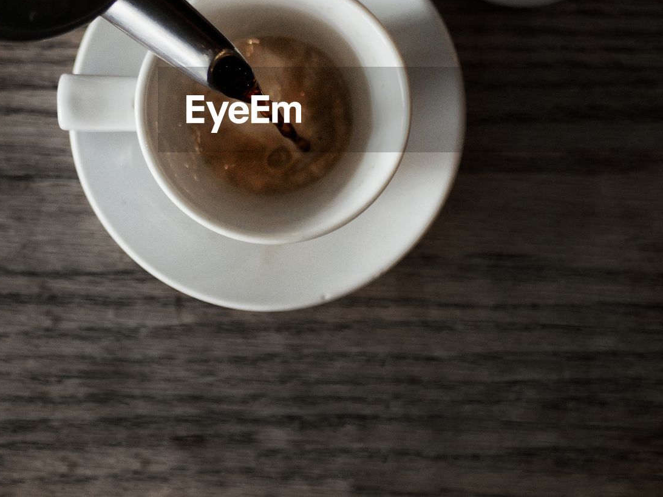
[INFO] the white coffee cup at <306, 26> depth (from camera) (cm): 42.5
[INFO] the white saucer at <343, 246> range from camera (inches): 16.7
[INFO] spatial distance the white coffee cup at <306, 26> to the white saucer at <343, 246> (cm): 8.5
